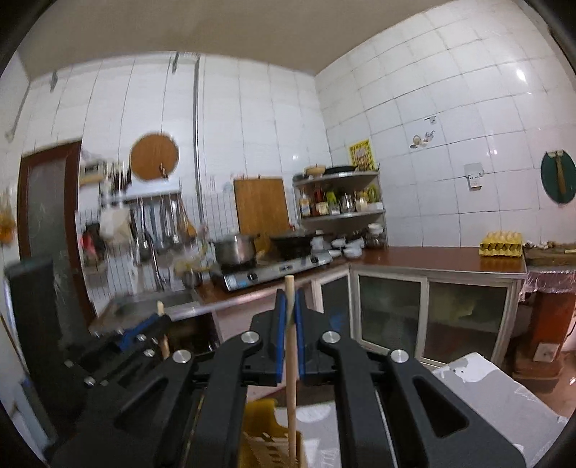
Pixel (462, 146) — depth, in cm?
about 107.6 cm
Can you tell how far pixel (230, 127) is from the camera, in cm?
about 157.9 cm
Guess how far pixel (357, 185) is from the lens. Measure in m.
about 1.832 m
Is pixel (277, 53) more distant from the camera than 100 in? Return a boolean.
false
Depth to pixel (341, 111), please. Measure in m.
about 1.914 m
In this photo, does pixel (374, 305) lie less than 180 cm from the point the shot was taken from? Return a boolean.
true
